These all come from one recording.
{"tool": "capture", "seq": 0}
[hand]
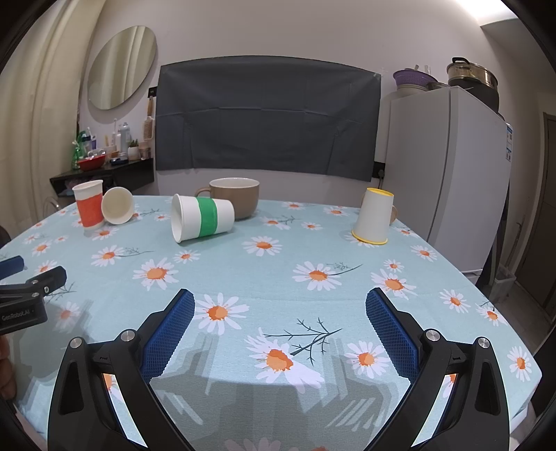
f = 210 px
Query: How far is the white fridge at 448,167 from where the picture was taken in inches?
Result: 20.5 in
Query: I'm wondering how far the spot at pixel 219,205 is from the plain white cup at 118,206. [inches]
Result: 9.1 in
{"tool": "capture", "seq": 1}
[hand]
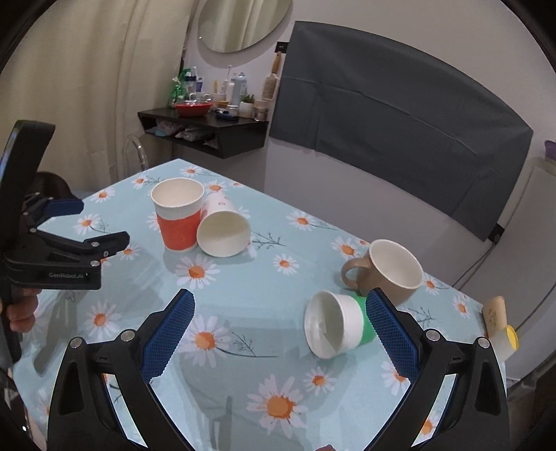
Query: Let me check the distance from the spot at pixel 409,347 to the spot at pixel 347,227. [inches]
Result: 37.2 in
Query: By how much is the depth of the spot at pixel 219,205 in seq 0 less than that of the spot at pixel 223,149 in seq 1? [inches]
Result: 17.3 in
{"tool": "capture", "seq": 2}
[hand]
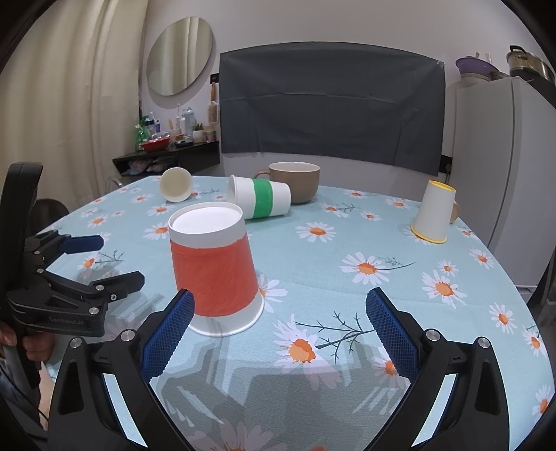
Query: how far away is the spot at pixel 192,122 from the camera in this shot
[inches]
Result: 41.9 in
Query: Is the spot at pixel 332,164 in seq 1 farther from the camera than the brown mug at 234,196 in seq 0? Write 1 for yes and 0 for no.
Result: 1
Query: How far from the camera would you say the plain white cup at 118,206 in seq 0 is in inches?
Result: 13.5 in
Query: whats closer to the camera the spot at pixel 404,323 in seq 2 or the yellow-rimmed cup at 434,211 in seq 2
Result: The spot at pixel 404,323 in seq 2
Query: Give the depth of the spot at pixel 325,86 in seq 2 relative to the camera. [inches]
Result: 31.4 in
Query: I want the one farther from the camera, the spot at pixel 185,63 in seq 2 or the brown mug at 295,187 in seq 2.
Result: The spot at pixel 185,63 in seq 2
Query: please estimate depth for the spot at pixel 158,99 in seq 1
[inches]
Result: 35.2 in
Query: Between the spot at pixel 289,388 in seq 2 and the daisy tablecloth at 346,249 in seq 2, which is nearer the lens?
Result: The spot at pixel 289,388 in seq 2
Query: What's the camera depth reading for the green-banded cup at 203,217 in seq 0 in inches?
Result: 11.6 in
